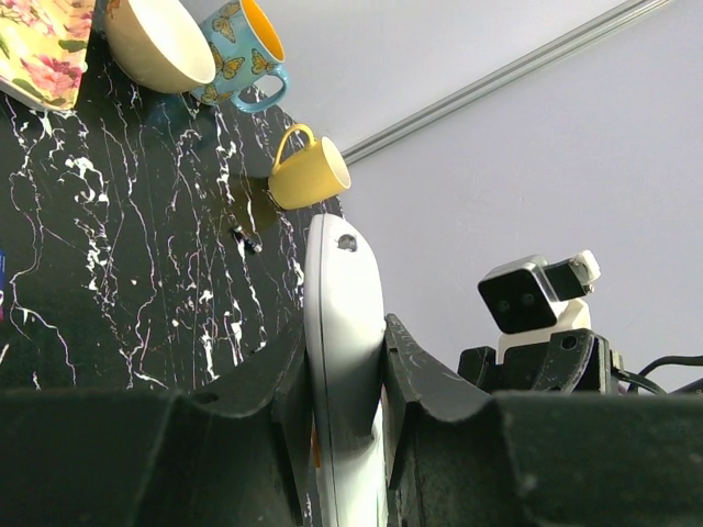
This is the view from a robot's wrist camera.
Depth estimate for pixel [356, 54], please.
Close to 730 millimetres.
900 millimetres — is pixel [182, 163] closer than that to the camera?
Yes.
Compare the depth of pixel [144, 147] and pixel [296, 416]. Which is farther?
My answer is pixel [144, 147].
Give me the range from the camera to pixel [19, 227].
About 276 millimetres.
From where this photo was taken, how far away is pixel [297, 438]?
Around 92 millimetres.
